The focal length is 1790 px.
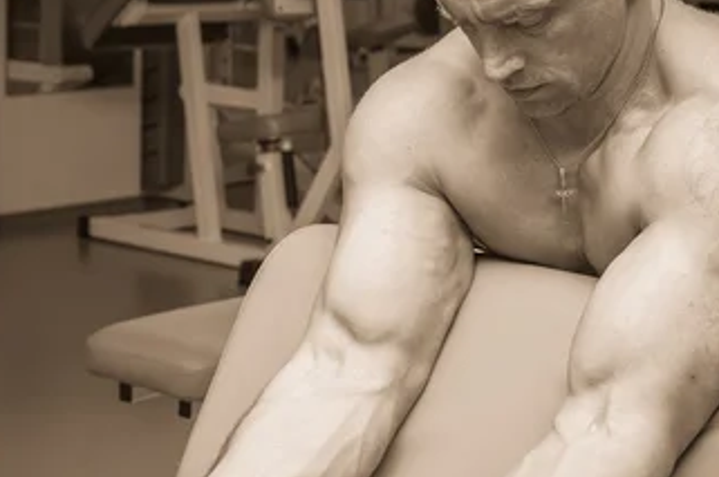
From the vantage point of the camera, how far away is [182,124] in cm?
668

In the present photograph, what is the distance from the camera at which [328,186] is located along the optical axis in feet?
17.6

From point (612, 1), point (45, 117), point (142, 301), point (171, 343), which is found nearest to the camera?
point (612, 1)

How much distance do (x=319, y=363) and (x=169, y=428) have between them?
7.47 ft

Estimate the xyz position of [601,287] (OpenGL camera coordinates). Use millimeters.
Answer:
(204, -42, -1509)

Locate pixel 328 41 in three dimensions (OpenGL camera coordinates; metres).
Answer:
(-0.10, 0.60, -5.44)

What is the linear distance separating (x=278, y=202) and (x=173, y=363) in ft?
8.73

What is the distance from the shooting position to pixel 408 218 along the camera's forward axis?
1.70 m

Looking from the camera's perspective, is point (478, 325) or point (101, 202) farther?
point (101, 202)

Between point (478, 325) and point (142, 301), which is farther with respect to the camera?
point (142, 301)

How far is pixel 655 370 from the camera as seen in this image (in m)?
1.45

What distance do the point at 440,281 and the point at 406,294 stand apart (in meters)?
0.04

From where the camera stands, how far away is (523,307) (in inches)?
66.6

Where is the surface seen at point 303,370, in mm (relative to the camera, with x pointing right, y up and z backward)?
(-53, -125, -1693)

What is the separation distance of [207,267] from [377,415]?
3.88 metres

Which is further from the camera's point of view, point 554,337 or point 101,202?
point 101,202

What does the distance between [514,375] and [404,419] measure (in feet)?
0.39

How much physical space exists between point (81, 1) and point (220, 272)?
1.26 metres

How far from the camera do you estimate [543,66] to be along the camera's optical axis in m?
1.50

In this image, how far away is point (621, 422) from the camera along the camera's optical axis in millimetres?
1450

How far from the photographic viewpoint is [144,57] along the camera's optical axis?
6.44 metres

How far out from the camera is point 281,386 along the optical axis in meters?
1.69

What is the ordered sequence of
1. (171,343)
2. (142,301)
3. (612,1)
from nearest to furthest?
1. (612,1)
2. (171,343)
3. (142,301)
